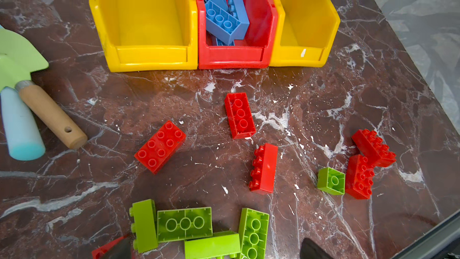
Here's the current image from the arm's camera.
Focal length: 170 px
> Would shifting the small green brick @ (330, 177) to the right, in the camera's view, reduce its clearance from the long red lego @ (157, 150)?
no
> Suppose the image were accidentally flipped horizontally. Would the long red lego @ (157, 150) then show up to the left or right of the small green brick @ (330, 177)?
right
